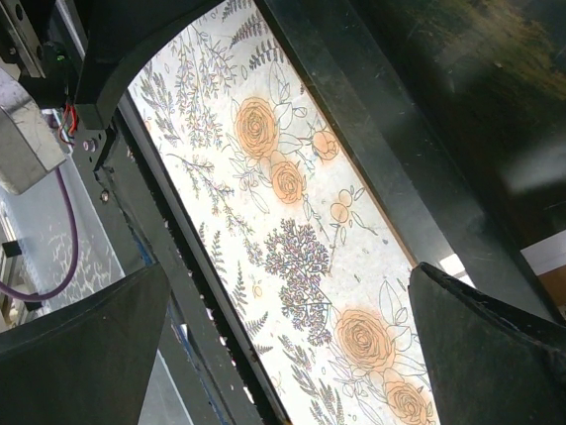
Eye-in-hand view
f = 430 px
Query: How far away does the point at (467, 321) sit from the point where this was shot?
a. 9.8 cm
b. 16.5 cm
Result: a
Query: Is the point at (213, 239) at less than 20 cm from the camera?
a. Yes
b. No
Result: b
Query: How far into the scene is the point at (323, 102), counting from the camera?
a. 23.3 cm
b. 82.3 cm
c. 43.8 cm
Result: a
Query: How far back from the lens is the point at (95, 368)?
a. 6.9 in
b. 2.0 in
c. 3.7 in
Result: c
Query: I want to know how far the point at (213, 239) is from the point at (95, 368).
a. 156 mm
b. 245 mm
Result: b
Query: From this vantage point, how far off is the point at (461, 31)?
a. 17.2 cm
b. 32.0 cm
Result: a
